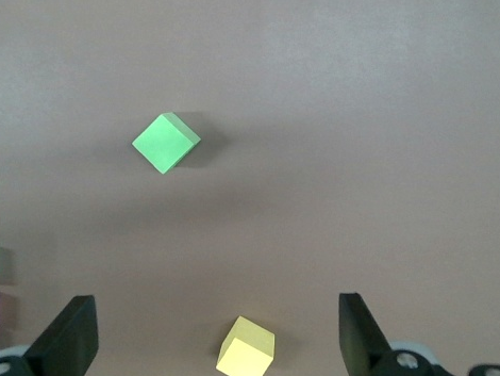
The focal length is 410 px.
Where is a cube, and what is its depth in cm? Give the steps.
Position in the image: (247, 352)
Edge pixels: (224, 339), (269, 365)
Size in the image = √((269 − 224)² + (365 − 339)²) = 52 px
True size ≈ 7.3 cm
Distance from the camera = focal length × true size / size in the image = 410 × 7.3 / 52 = 57.6 cm
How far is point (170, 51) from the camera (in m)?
0.589
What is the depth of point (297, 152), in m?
0.595
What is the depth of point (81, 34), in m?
0.597
